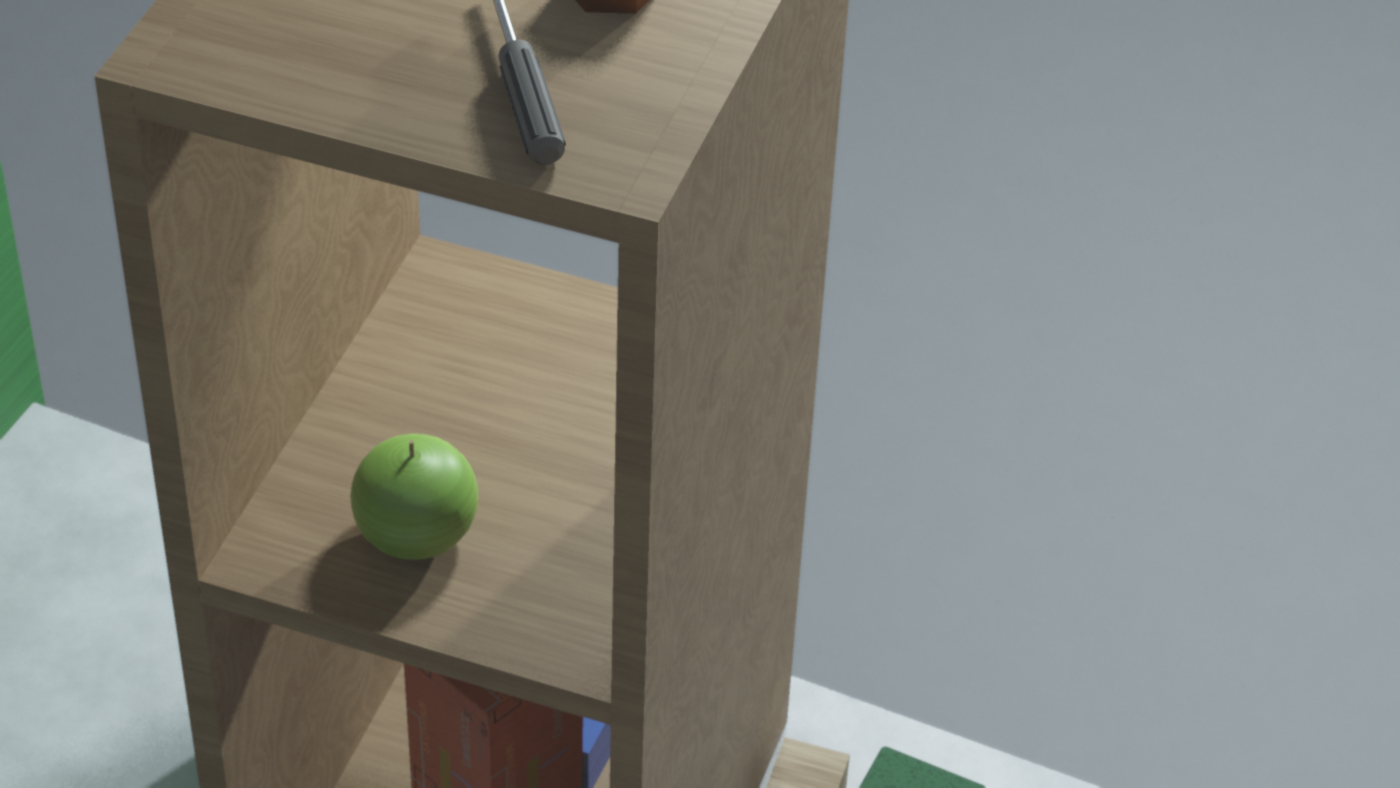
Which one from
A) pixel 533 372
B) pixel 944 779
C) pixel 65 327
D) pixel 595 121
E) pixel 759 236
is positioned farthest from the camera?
pixel 65 327

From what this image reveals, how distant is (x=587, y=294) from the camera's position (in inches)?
62.85

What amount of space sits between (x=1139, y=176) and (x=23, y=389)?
1.85 metres

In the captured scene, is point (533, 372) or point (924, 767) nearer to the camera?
point (533, 372)

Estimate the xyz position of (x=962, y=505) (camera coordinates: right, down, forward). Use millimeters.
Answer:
(283, 120, 3104)

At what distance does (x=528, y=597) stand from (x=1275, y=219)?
218.1 centimetres

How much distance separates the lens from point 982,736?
2881mm

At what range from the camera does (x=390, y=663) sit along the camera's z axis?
1785 mm

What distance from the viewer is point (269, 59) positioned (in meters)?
1.23

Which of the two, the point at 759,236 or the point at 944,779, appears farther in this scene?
the point at 944,779

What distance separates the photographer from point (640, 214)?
1.17 metres

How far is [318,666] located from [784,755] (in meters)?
0.29

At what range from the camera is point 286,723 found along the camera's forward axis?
1.62 metres

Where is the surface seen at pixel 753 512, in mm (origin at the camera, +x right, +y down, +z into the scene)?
(28, 63, 1522)

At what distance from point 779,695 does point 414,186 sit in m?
0.64

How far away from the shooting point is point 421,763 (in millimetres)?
1609

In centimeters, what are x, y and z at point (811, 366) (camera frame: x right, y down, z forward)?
(6.1, -1.5, 157.3)

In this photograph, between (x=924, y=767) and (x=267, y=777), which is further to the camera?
(x=924, y=767)

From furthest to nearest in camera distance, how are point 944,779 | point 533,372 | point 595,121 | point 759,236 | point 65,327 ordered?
point 65,327, point 944,779, point 533,372, point 759,236, point 595,121

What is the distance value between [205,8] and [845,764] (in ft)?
2.26

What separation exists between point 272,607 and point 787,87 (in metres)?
0.37

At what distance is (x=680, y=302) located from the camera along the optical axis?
4.063 feet

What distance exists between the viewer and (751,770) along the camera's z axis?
5.673 ft
